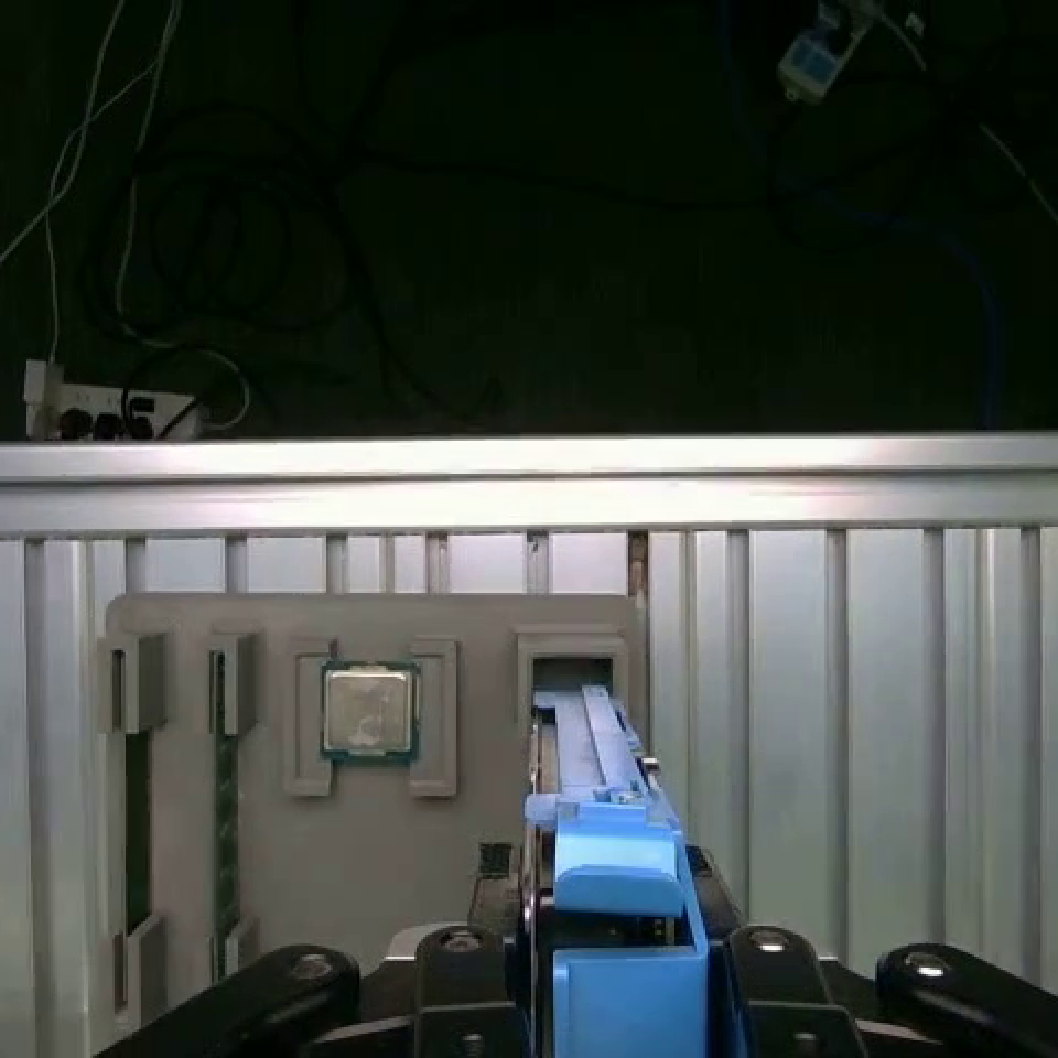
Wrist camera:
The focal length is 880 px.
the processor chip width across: 1.4 inches
